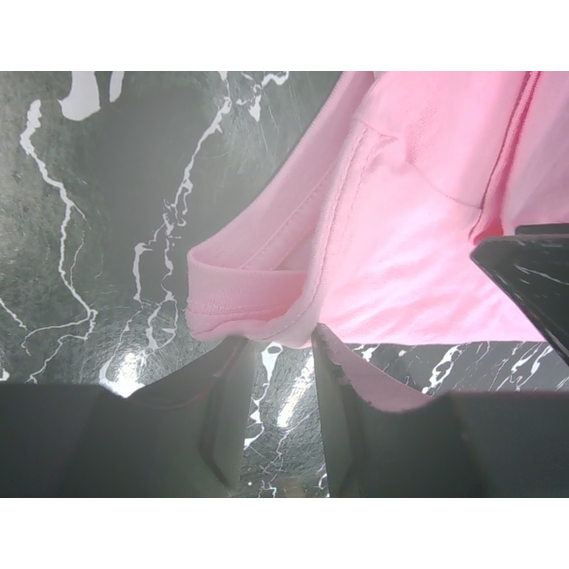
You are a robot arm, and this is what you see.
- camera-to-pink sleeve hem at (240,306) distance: 12.7 cm
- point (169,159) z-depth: 10.0 cm
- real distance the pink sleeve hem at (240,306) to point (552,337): 12.2 cm
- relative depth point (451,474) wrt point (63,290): -6.4 cm
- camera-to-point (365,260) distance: 14.6 cm
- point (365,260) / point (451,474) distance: 10.8 cm
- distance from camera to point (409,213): 14.1 cm
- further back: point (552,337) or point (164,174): point (552,337)
